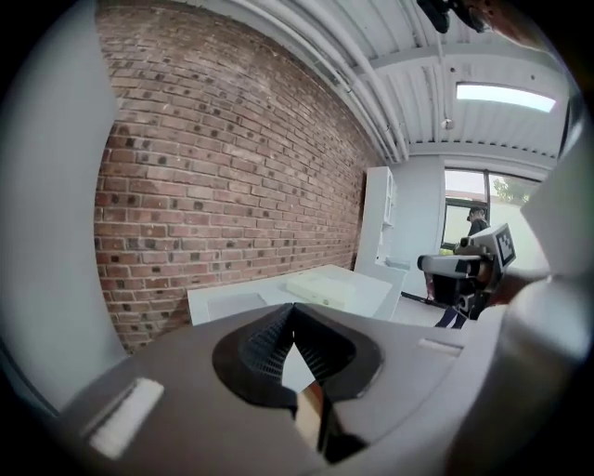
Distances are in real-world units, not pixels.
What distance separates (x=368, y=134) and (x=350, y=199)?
1.23 metres

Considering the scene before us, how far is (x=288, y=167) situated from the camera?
0.85 m

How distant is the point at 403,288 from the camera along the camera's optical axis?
7.214 ft

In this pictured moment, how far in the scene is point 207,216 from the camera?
23.18 inches

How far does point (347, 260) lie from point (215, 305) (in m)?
1.59

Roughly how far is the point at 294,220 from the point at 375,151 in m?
2.12

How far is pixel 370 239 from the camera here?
61.60 inches

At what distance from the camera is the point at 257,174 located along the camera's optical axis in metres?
0.72

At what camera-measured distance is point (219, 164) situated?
58.0 centimetres

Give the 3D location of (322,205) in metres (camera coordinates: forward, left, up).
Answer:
(1.155, -0.238, 0.253)

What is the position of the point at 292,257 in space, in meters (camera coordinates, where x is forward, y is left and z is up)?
(1.012, 0.012, -0.163)

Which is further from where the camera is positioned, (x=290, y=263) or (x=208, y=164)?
(x=290, y=263)

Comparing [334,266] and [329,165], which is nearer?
[329,165]

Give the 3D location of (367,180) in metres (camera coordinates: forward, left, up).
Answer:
(1.589, -0.919, 0.696)

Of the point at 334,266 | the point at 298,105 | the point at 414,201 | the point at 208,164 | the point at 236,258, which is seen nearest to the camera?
the point at 208,164

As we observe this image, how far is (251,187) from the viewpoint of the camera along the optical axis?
2.340 ft

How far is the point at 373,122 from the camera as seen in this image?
4.708 ft

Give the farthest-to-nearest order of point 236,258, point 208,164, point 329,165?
1. point 329,165
2. point 236,258
3. point 208,164

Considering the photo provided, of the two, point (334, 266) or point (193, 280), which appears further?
point (334, 266)

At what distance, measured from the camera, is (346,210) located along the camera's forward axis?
1.46m

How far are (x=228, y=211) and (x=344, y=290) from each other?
28.12 inches

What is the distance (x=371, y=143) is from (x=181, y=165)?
8.051 ft

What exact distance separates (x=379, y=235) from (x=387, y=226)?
61.2cm
